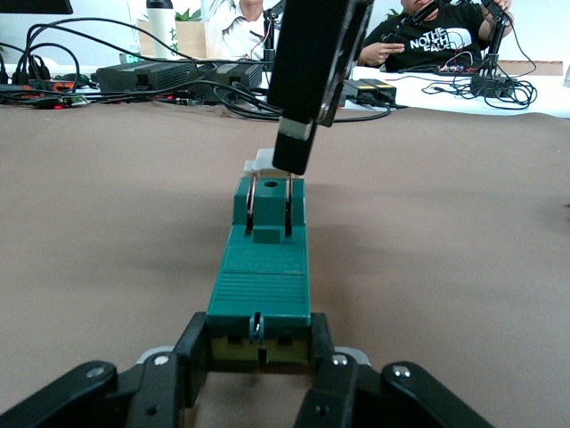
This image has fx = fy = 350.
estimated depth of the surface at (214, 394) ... 13.9 cm.
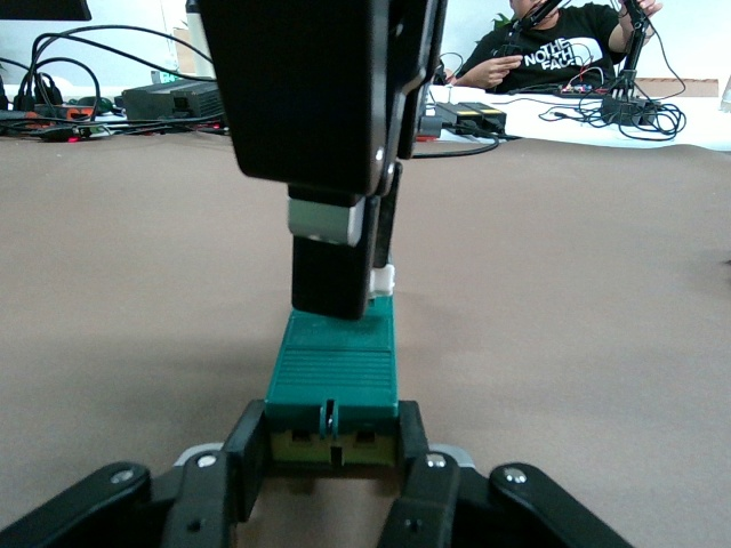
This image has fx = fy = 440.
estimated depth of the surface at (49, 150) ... 54.8 cm.
